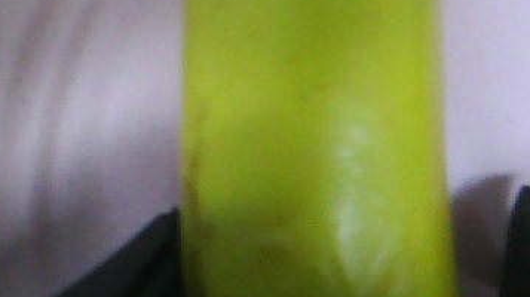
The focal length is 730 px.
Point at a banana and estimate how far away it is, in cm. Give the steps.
Location: (318, 239)
Opposite edges: (182, 167), (442, 133)
Size in pixels = sqrt((442 - 182)^2 + (167 - 133)^2) = 262 px
Physical size ≈ 3.8 cm
Depth = focal length * physical size / size in pixels = 730 * 3.8 / 262 = 10.6 cm
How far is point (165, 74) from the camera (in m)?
0.124
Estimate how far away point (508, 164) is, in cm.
13.2
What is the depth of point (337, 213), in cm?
9.7
